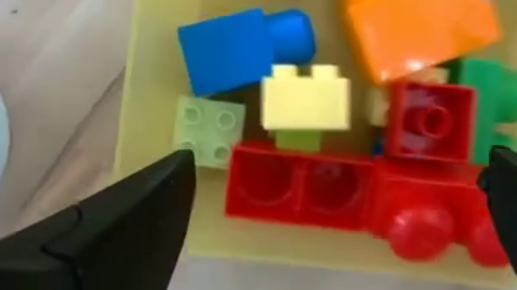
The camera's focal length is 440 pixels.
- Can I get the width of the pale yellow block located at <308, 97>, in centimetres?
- 2.0 centimetres
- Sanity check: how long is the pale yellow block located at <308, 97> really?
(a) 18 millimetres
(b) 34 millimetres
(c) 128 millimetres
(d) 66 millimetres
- b
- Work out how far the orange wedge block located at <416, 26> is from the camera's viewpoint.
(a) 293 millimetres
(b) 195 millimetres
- b
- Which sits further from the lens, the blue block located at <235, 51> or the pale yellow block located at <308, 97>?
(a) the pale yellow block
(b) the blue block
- b
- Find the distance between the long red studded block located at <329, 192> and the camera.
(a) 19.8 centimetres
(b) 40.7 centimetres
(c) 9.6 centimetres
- a
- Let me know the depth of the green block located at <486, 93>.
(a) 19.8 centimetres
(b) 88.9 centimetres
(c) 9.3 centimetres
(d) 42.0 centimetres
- a
